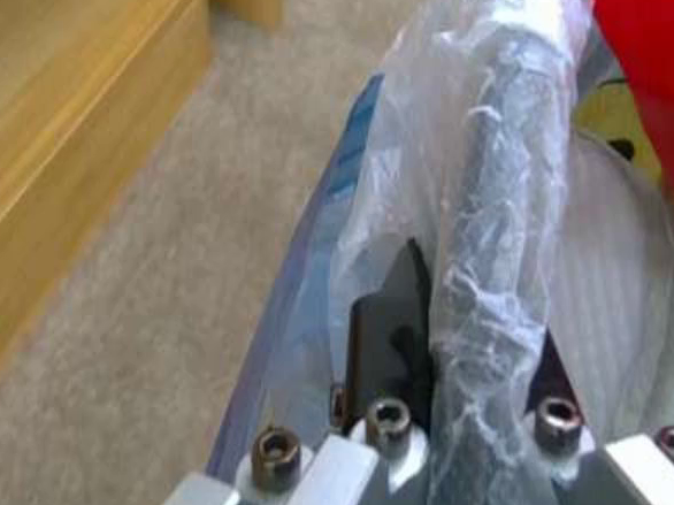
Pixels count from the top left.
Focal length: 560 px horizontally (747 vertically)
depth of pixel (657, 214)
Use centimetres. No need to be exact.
~13 centimetres.
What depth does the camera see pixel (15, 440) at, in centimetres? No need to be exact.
~46 centimetres.
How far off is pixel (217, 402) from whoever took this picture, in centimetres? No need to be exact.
~50 centimetres.
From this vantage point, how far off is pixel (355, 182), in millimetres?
~140 millimetres.
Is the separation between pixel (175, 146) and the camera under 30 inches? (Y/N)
Y.
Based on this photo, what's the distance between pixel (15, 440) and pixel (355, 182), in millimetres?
~432 millimetres.
